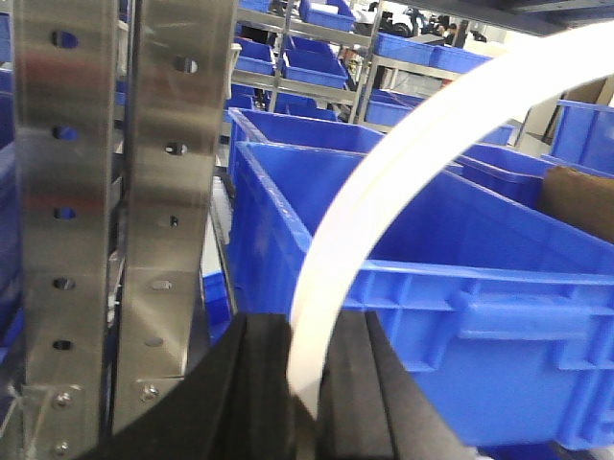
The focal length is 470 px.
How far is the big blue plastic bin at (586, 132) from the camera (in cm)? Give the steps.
True size ~ 15.6 cm
Opposite edges: (581, 164), (591, 104)
Size in pixels = sqrt((591 - 581)**2 + (164 - 104)**2) = 61 px
Distance from the camera = focal length * true size / size in pixels = 470 * 15.6 / 61 = 120.2 cm
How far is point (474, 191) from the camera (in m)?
0.634
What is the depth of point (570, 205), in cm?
75.7
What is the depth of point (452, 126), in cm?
9.9
